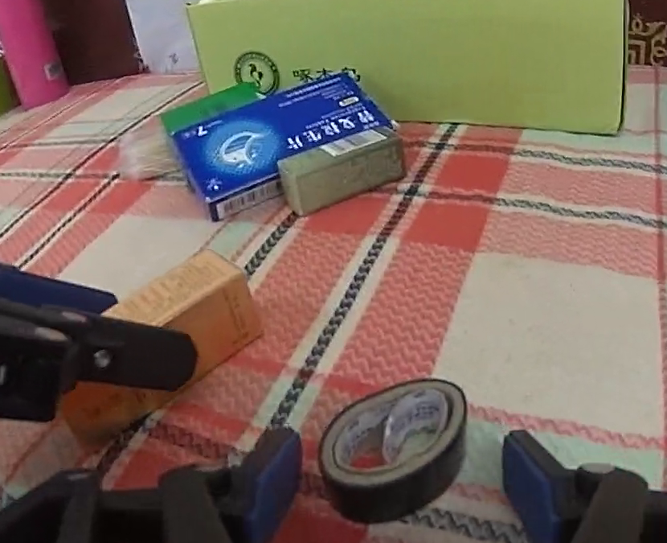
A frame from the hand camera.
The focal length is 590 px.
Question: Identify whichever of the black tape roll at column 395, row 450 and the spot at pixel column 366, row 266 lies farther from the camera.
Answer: The spot at pixel column 366, row 266 is the more distant one.

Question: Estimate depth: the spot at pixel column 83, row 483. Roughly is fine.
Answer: About 3 in.

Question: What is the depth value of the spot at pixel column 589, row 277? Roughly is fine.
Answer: Its depth is about 9 in.

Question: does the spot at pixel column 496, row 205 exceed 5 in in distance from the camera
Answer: Yep

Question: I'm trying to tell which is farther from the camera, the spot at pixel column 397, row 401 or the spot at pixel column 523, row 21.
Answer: The spot at pixel column 523, row 21 is deeper.

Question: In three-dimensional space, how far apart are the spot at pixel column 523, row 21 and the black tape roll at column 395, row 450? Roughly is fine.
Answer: It's about 10 in.

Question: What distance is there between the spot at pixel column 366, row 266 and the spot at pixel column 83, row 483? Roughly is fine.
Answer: Estimated: 7 in.

